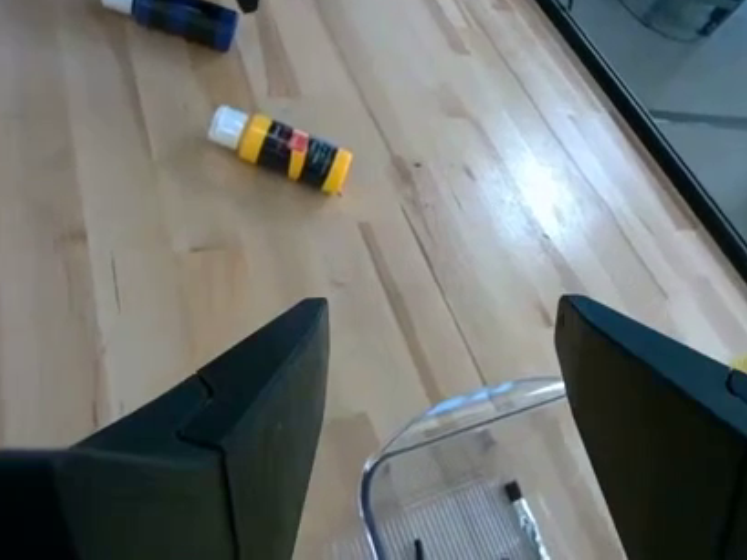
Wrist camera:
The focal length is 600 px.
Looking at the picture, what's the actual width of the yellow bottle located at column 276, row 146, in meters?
0.03 m.
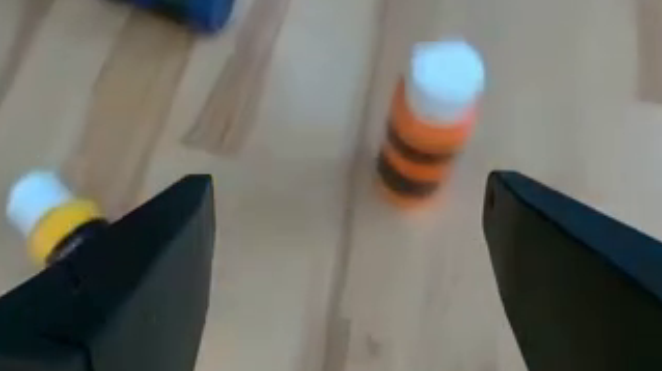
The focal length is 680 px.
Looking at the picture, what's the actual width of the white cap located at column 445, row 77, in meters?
0.03 m.
